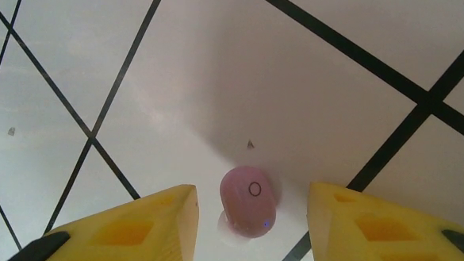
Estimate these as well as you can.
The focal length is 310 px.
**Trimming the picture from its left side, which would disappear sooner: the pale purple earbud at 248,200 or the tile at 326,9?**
the pale purple earbud

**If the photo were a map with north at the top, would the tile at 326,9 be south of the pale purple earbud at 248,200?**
no

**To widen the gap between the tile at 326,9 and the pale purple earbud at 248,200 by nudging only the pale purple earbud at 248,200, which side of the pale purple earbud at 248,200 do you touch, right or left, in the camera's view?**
right

